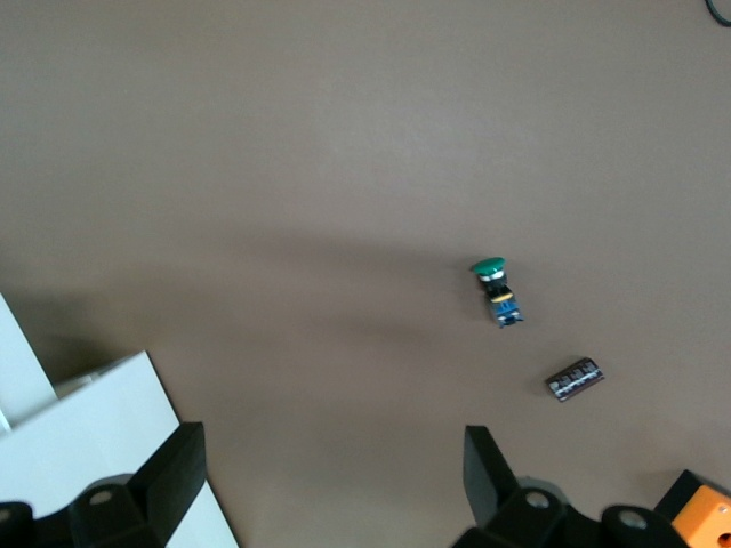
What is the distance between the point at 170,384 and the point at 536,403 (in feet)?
1.610

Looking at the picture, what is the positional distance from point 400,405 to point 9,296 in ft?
1.809

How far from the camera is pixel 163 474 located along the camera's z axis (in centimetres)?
11.9

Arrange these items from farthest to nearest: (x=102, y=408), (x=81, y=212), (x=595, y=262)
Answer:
1. (x=81, y=212)
2. (x=595, y=262)
3. (x=102, y=408)

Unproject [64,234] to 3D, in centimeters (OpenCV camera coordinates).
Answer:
(-39.9, -5.4, 57.6)

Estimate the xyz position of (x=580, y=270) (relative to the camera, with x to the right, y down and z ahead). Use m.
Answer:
(0.258, -0.007, 0.534)

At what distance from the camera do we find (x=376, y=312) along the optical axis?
56.4cm

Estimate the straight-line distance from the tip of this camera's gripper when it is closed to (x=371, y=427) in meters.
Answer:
0.455

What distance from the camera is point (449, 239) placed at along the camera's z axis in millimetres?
539

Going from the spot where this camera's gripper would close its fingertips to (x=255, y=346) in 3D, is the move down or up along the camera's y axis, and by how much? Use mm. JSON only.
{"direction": "down", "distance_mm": 34}

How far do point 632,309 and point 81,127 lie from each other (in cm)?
71.9

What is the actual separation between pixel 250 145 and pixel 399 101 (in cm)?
18.6

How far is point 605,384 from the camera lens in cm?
55.8

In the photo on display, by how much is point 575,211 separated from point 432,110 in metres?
0.207

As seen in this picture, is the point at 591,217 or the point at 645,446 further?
the point at 645,446

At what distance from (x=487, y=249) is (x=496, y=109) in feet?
0.535

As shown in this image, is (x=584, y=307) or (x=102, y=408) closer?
(x=102, y=408)

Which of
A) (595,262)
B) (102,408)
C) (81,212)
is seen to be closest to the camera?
(102,408)

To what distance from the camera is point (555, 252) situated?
0.532 meters

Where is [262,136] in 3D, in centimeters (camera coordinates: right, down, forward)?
(-12.8, -16.9, 53.3)

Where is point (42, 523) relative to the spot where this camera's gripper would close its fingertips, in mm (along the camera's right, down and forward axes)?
(-64, -2, -62)

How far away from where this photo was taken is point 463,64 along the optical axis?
50.1 cm

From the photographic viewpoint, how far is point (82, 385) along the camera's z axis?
536 millimetres

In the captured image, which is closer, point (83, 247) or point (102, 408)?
point (102, 408)

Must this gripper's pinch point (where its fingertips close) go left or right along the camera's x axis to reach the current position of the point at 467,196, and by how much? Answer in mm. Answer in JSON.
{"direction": "right", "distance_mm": 130}

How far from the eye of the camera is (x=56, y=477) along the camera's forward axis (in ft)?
1.349

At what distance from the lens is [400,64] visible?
1.659 feet
